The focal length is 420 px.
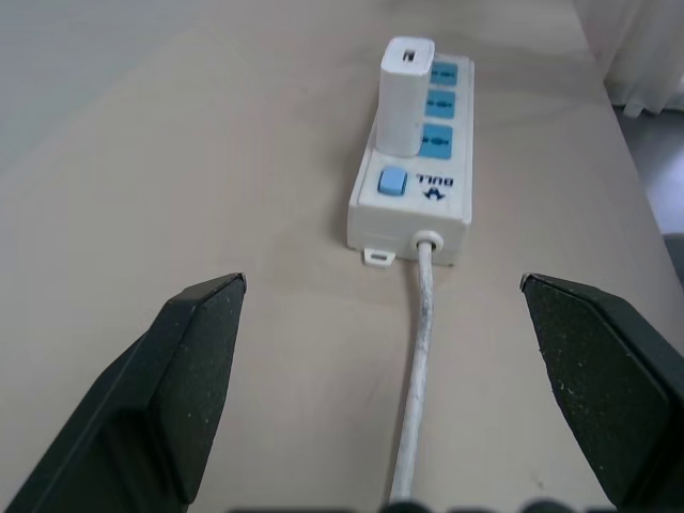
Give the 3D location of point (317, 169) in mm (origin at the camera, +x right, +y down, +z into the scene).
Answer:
(-14, -53, 250)

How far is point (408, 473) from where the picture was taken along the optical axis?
14.5 cm

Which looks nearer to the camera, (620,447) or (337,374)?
(620,447)

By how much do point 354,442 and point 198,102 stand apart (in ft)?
0.829

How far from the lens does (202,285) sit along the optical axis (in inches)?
3.67

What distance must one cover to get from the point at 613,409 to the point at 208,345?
70 millimetres

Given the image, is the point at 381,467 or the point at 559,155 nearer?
the point at 381,467

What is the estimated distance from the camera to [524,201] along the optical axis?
236 mm

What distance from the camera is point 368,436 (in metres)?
0.154

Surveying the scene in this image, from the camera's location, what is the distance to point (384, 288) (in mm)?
197

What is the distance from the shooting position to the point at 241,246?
0.695ft

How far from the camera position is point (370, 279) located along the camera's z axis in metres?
0.200

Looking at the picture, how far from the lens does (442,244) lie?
0.196 metres

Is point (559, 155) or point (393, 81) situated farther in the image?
point (559, 155)

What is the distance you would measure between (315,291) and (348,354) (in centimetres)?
3.5

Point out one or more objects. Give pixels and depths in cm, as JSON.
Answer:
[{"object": "switch", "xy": [393, 182], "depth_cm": 19.5}, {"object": "white charger", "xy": [406, 80], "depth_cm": 17.9}]

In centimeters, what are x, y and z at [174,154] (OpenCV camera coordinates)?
(-10.3, -6.4, 25.8)

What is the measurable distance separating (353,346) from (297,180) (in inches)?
4.34
